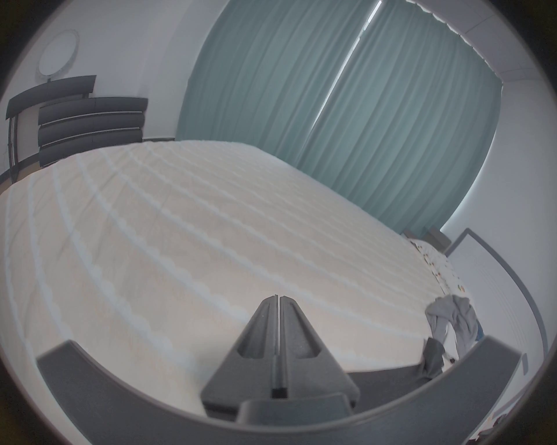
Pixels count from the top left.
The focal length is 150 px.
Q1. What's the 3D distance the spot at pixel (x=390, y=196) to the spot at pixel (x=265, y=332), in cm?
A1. I'd say 157.6 cm.

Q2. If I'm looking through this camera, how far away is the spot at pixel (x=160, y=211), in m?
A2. 0.225 m, roughly.

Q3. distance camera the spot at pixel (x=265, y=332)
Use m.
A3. That's 0.063 m.

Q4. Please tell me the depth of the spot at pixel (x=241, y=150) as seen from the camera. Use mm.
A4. The spot at pixel (x=241, y=150) sits about 823 mm away.

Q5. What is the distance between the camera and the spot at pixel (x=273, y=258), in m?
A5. Estimated at 0.264 m.

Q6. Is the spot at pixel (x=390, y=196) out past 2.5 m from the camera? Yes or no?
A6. No.

